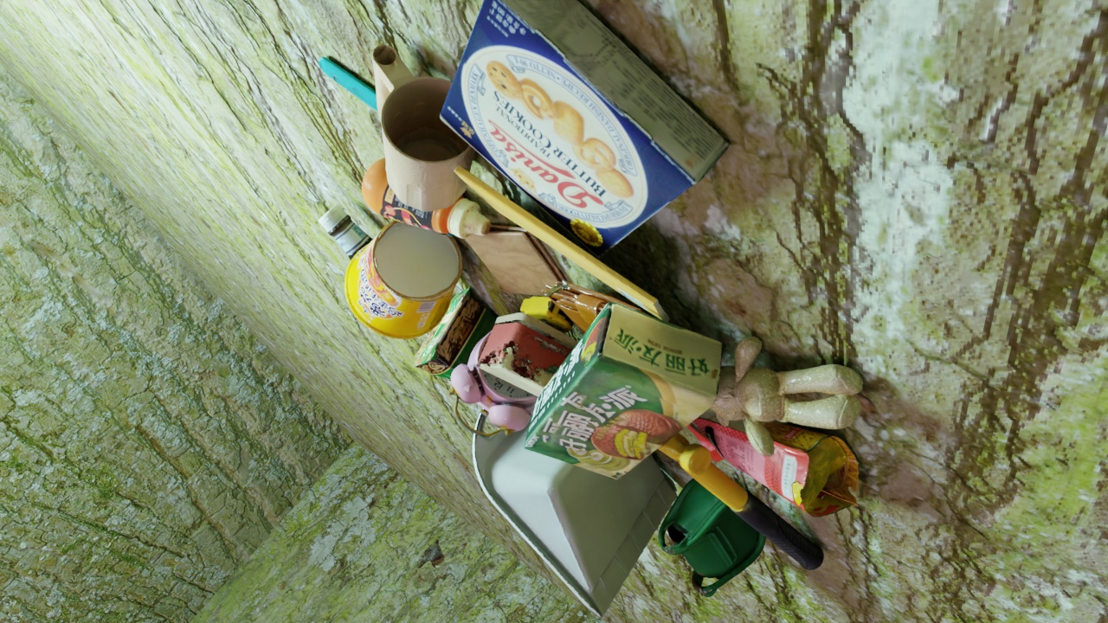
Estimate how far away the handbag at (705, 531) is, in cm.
99.0
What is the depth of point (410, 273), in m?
0.919
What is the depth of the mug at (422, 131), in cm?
72.2
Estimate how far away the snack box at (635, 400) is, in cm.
77.5
